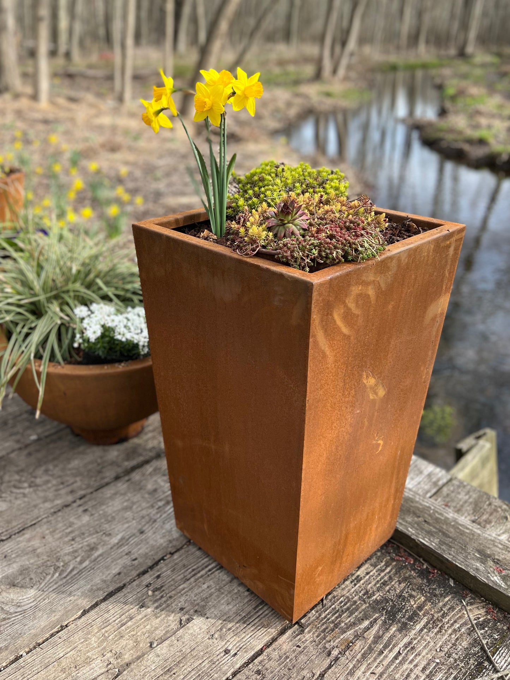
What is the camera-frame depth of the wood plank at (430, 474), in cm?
175.3
